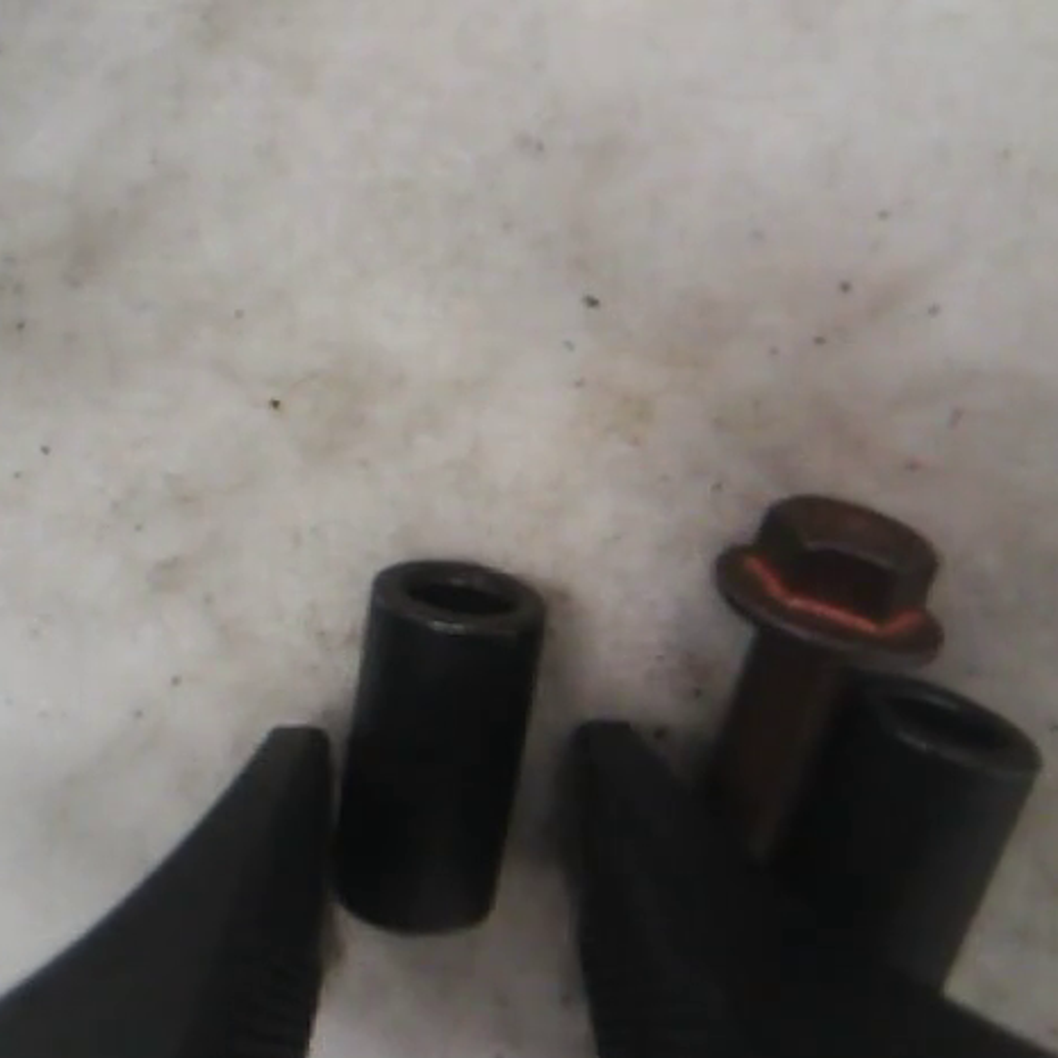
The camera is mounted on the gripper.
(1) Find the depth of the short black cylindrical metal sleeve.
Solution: about 10.2 cm
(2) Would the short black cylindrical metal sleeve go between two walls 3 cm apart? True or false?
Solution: true
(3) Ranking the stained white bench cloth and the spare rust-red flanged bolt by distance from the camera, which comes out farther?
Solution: the stained white bench cloth
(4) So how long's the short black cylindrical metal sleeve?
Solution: about 3.6 cm
